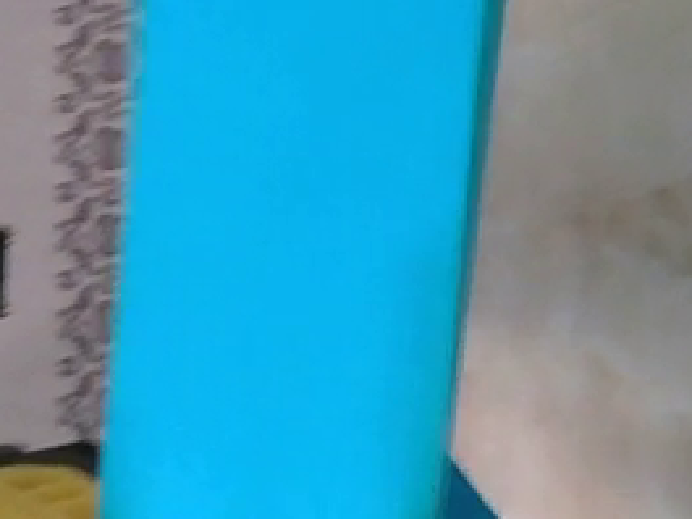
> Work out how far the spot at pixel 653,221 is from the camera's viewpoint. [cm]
Approx. 22.7cm.
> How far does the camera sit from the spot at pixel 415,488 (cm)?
Approx. 11.2cm.
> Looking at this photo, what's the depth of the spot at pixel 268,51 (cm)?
Approx. 13.1cm.
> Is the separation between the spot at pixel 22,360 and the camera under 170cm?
Yes.
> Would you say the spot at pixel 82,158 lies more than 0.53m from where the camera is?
Yes.
